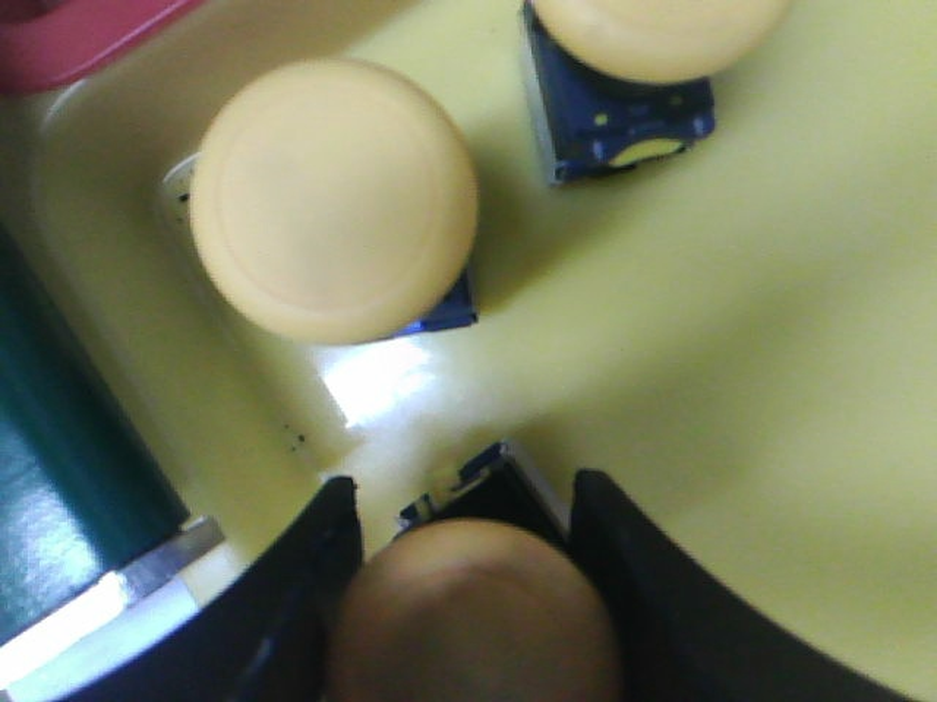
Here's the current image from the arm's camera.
- What is the forward (approach-axis) distance from the jaw tips to the yellow tray at (x=762, y=367)?
(A) 5.6 centimeters
(B) 8.6 centimeters
(C) 3.7 centimeters
(D) 2.4 centimeters
- A
- Right or left: which way to slide the gripper toward the yellow tray at (x=762, y=367)?
(A) right
(B) left
- A
- What left/right and up/down correction puts the red tray at (x=72, y=31) dead ahead of the jaws?
(A) left 8.1 centimeters and down 7.7 centimeters
(B) right 8.1 centimeters and down 7.7 centimeters
(C) left 8.1 centimeters and up 7.7 centimeters
(D) right 8.1 centimeters and up 7.7 centimeters
- C
